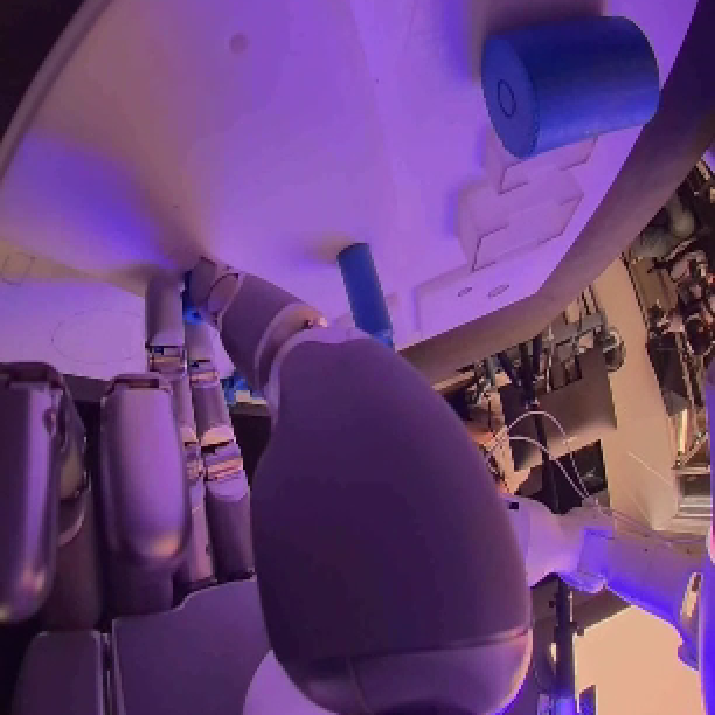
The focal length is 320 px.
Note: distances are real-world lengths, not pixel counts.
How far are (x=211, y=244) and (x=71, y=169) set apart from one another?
0.206 ft

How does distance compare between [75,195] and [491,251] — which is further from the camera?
[491,251]

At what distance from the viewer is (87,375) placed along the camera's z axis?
175mm

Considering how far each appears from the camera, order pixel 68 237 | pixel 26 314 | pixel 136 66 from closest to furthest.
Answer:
1. pixel 136 66
2. pixel 68 237
3. pixel 26 314

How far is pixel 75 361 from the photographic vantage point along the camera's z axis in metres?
0.15

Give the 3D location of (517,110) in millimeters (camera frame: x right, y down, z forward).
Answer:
(58, -66, 93)

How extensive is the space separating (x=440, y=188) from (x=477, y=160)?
0.86 inches

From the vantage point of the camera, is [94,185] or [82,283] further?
[82,283]

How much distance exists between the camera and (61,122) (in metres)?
0.05

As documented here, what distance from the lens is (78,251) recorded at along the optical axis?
0.08 m

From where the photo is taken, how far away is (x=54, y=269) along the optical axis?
0.09 m

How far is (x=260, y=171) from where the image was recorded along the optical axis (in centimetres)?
10.3

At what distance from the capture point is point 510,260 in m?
0.24

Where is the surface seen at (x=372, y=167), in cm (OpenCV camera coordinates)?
(0.9, -6.3, 12.5)

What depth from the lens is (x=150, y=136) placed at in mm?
70

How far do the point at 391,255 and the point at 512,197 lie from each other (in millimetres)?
76

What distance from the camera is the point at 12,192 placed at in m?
0.05

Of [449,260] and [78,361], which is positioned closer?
[78,361]

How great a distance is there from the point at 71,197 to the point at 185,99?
0.05 meters

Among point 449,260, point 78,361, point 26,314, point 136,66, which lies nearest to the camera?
point 136,66

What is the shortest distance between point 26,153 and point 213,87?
57 mm

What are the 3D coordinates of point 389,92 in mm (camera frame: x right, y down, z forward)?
(15, -73, 97)

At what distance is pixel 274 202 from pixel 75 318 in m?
0.12
